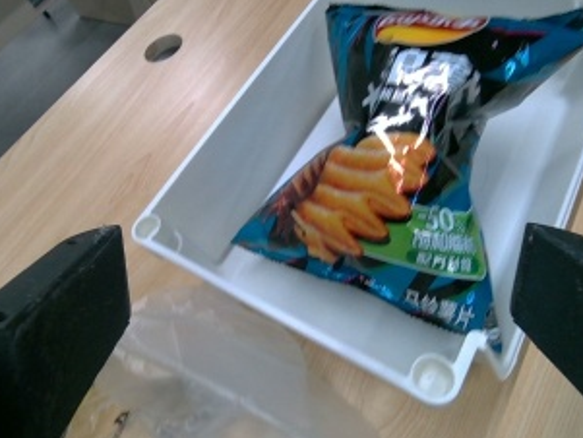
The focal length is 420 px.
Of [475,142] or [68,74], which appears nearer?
[475,142]

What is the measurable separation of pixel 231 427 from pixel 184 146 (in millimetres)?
249

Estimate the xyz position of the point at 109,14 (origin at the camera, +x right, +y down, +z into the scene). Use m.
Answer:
(-0.767, -0.862, 1.714)

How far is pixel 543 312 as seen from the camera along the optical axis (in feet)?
0.289

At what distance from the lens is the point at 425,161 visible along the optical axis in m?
0.198

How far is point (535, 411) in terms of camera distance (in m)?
0.220

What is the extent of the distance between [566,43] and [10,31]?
1.487 m

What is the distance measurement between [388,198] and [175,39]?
396mm

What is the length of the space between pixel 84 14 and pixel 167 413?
2.100 metres

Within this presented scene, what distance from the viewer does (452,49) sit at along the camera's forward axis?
0.209 metres

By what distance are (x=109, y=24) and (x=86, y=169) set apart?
5.473 feet

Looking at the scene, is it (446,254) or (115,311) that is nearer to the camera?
(115,311)

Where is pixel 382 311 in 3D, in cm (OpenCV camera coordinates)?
(5.6, 5.7, 26.2)

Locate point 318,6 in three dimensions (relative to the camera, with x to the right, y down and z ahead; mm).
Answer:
(21, -165, 325)

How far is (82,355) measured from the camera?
74mm

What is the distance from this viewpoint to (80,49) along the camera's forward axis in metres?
1.704

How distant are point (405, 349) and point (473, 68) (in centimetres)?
15.6

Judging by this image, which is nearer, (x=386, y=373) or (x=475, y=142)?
(x=386, y=373)

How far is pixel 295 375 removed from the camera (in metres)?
0.242

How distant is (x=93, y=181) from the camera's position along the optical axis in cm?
39.4

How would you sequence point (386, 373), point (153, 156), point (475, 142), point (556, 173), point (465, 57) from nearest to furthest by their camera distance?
point (386, 373)
point (465, 57)
point (475, 142)
point (556, 173)
point (153, 156)

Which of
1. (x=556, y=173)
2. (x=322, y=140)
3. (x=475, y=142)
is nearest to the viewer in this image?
(x=475, y=142)

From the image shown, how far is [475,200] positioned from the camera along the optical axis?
290 mm
